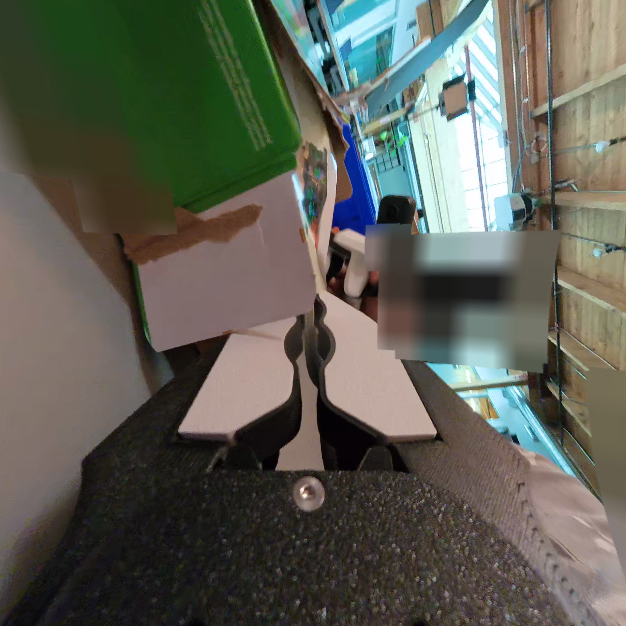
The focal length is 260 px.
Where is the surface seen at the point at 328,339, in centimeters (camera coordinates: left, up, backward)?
(-0.6, -1.0, -9.6)

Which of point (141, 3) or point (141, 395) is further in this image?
point (141, 395)

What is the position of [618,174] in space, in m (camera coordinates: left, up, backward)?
(-3.580, 1.617, -3.076)

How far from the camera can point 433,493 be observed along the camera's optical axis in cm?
5.0

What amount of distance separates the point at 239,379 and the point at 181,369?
71 mm

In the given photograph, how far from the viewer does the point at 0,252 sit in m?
0.081

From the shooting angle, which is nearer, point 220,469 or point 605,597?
point 220,469

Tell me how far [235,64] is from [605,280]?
5.428 meters

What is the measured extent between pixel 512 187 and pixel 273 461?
5.833 m

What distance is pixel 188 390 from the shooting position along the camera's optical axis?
0.241ft

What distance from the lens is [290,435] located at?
7.6 centimetres

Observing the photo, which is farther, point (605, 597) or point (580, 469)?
point (580, 469)

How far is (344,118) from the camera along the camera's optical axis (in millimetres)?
247

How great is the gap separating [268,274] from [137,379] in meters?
0.076

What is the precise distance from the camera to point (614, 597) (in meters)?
0.246

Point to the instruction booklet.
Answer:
(313, 216)

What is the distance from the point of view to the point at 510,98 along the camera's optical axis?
12.856ft

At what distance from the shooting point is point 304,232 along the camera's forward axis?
0.081m
